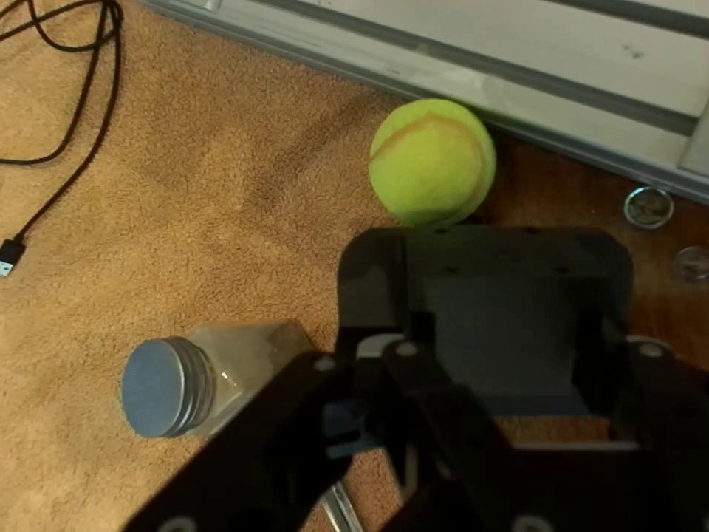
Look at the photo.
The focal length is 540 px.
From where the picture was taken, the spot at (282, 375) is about 11.5 cm away.
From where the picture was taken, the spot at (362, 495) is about 30.5 cm away.
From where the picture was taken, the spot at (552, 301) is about 14.6 cm away.
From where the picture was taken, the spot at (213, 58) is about 38.0 cm away.
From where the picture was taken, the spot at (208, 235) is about 36.9 cm away.
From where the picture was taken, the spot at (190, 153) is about 38.2 cm away.
